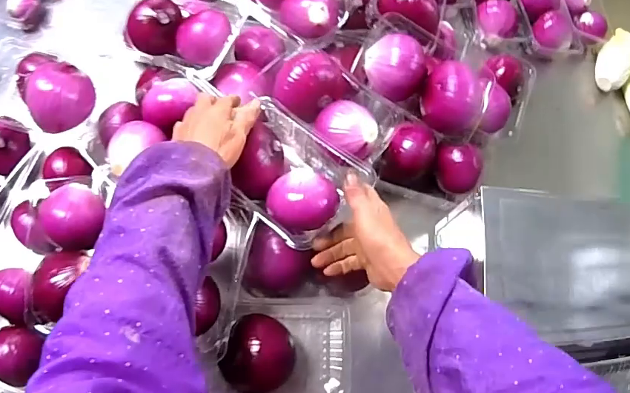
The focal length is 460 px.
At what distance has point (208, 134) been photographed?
449 millimetres

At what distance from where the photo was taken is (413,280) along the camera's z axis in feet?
1.27

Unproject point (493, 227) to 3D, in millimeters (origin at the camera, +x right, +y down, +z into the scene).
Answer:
(189, 37, 459)

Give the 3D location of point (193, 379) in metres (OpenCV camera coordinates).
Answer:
(-0.097, 0.150, 0.340)

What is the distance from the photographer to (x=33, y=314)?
1.409 ft

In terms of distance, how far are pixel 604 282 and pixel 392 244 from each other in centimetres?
26.8

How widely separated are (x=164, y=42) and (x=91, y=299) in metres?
0.39

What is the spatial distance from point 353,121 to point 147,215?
273 mm

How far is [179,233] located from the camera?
0.39 m

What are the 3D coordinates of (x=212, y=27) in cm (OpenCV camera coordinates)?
(-13.4, -21.6, 55.2)

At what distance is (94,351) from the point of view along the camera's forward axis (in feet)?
0.93

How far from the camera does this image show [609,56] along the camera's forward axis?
717mm

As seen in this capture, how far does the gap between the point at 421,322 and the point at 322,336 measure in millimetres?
215

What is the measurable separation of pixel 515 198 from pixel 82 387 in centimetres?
44.9

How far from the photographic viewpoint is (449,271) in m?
0.38

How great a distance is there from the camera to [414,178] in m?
0.63

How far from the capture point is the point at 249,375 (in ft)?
1.59
